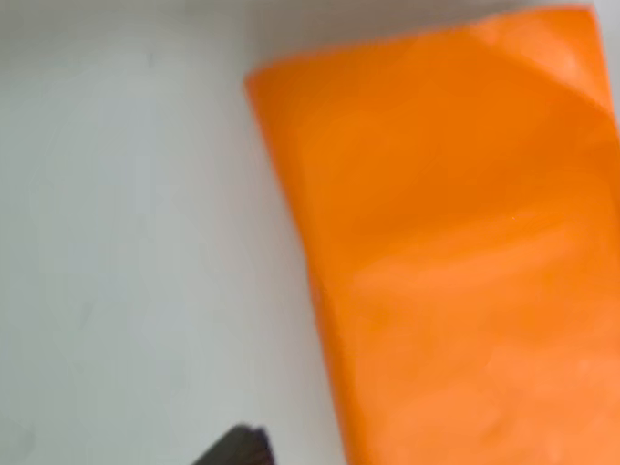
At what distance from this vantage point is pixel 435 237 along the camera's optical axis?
246 mm

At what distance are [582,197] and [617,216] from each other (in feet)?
0.065

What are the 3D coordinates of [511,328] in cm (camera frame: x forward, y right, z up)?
(24.5, 8.0, -3.8)

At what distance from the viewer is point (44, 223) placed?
324mm

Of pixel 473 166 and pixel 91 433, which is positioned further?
pixel 91 433

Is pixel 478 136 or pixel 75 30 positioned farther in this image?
pixel 75 30

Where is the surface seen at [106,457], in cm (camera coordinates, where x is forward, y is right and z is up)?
(32.7, -7.7, -8.6)

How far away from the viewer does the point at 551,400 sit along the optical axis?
0.806ft

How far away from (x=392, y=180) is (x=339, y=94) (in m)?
0.039

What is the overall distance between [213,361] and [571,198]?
177 mm

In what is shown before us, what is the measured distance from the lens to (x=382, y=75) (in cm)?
25.2

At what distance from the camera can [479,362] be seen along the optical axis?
0.808 ft

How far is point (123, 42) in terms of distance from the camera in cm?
32.1

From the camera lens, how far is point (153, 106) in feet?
1.055

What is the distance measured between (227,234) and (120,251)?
43 millimetres

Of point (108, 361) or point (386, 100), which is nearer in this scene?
point (386, 100)

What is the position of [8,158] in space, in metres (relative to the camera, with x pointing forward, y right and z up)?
(0.324, -0.121, 0.034)

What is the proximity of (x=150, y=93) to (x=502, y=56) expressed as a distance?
165mm

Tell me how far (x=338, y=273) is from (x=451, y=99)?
78mm

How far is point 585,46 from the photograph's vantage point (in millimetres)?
250

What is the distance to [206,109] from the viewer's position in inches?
12.63
